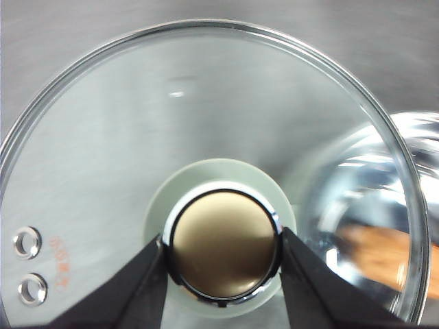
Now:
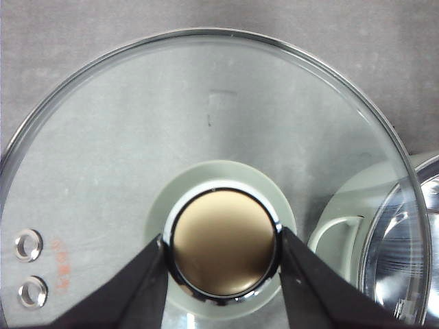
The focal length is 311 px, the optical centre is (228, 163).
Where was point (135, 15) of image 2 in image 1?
[72, 28]
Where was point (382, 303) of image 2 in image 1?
hidden
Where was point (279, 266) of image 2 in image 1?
on the gripper
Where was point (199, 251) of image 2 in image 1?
moved
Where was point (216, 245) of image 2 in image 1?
moved
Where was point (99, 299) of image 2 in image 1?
on the gripper
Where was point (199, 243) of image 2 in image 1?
moved
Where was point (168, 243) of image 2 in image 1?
on the gripper
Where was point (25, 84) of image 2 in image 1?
out of view
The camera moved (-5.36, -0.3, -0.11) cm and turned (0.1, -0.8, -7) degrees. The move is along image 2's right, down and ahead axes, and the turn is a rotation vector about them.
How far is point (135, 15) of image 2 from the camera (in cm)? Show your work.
In image 1: (72, 28)
Lens distortion: small
Without the rotation = (72, 28) rotated by (-0.1, 0.8, 7) degrees = (95, 12)
Disparity in x = 95 - 135 = -40 px
Pixels from centre = 95 - 228 = -133 px
Depth = (focal length * move right - pixels from centre * move ahead) / disparity = (311 * (-5.36) - (-133) * (-0.11)) / (-40) = (-1666.96 - 14.63) / (-40) = -1681.59 / (-40) = 42.0 cm
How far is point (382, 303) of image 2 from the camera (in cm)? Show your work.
In image 1: hidden, so can't triangulate
Depth by eye: about 24.4 cm
